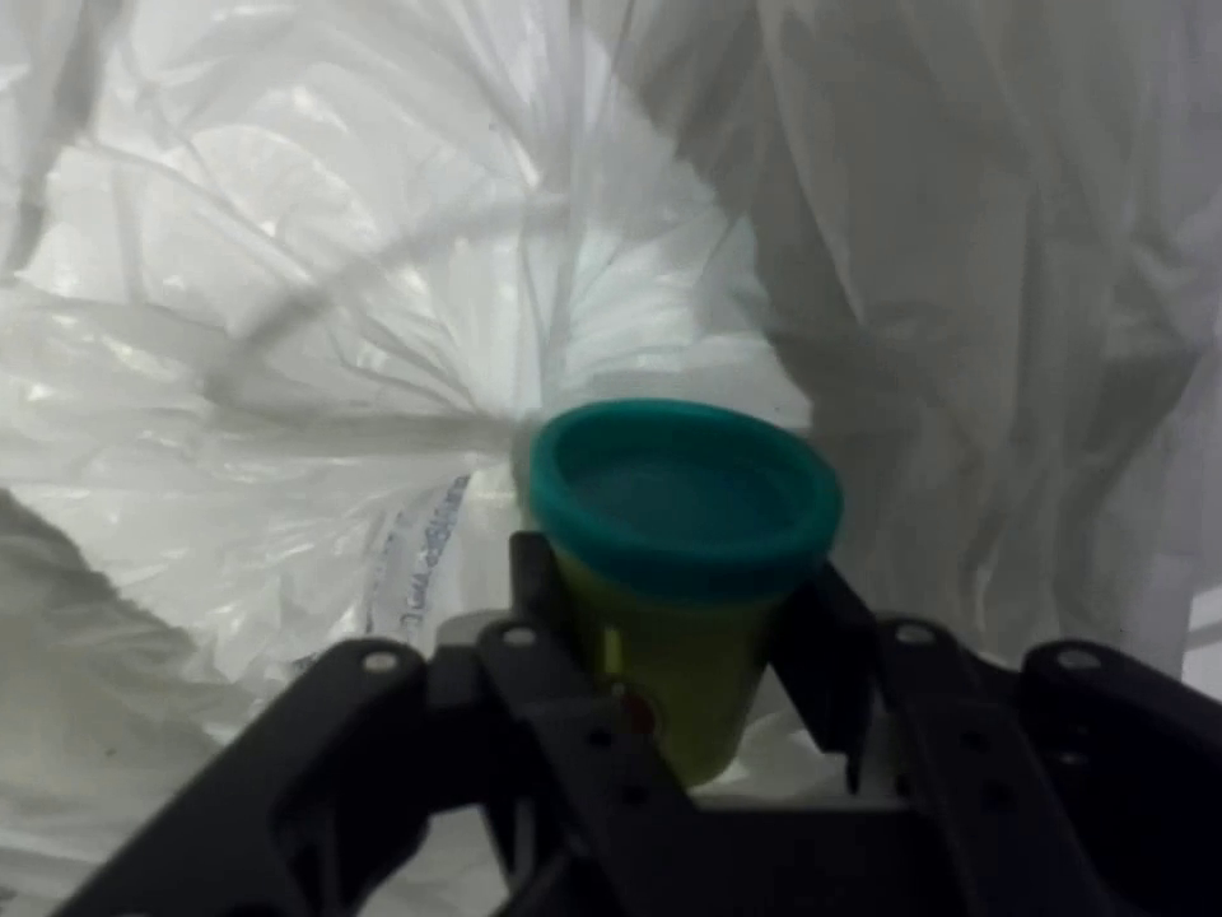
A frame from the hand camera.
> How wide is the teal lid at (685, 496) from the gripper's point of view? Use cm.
Around 4.8 centimeters.
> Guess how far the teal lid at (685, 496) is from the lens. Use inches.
Around 6.1 inches.
